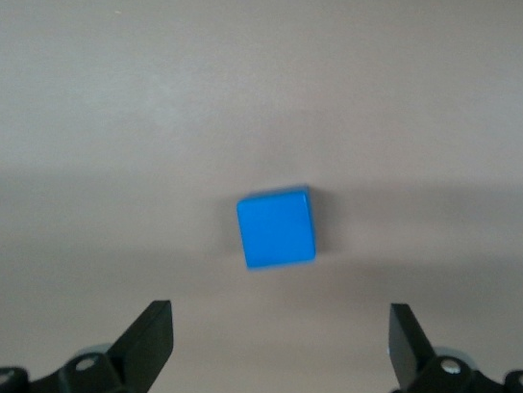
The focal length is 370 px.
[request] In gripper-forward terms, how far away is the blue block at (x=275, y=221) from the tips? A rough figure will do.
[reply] 9 cm.
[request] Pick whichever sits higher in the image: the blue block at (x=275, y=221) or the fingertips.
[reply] The blue block at (x=275, y=221) is higher in the image.
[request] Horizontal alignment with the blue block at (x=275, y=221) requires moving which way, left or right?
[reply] Hmm, left.
